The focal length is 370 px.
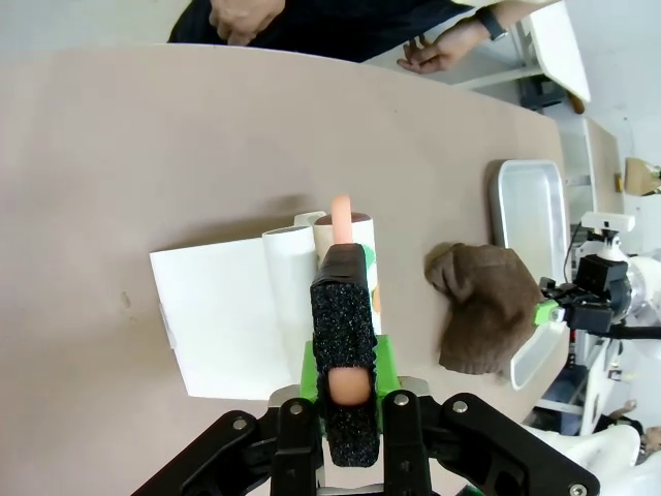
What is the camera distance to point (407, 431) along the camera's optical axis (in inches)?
3.76

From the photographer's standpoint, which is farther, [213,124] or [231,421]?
[213,124]

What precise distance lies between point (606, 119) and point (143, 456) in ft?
13.856

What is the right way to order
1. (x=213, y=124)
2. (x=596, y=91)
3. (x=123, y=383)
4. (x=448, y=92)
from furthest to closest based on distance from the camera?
(x=596, y=91), (x=448, y=92), (x=213, y=124), (x=123, y=383)

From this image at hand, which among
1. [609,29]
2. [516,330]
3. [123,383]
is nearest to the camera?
[123,383]

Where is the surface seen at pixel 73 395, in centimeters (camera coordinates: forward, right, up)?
(18.3, -16.5, -8.0)

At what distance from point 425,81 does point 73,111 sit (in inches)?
14.11

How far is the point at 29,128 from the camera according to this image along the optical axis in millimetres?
156

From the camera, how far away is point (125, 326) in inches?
8.13

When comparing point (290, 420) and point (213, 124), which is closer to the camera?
point (290, 420)

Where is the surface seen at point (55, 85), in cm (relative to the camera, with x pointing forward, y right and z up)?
(16.2, -17.4, 11.2)

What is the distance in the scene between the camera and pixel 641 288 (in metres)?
0.397

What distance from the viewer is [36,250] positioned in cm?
16.8

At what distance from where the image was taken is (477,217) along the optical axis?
0.467 meters

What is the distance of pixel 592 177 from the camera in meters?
1.500

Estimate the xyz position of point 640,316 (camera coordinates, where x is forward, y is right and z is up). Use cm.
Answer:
(40.9, 43.5, -7.1)

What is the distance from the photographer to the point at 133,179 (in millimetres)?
205

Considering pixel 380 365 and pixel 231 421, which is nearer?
pixel 231 421

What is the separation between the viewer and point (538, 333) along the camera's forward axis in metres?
0.658

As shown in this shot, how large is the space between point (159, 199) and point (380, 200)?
0.202 meters

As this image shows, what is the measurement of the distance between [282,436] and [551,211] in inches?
28.96

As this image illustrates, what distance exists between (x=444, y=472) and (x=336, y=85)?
0.504m
